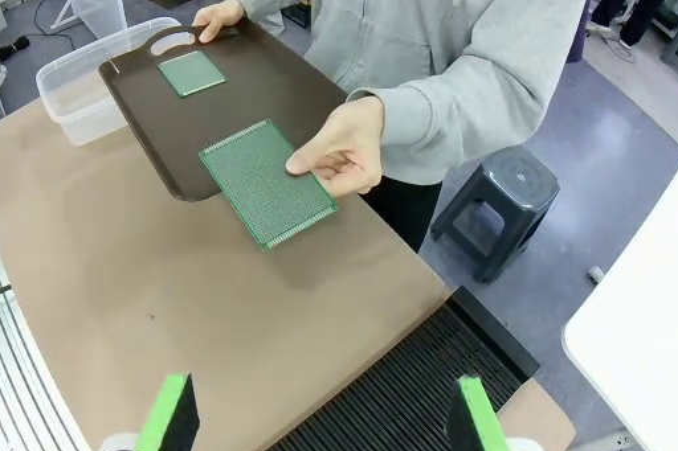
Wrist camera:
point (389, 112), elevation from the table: 0.32m.
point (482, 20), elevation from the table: 0.36m.
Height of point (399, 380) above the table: 0.02m.
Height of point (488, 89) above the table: 0.32m.
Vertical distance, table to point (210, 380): 0.00m.
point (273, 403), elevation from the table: 0.00m.
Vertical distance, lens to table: 0.67m.
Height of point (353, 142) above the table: 0.30m.
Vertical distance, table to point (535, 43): 0.37m.
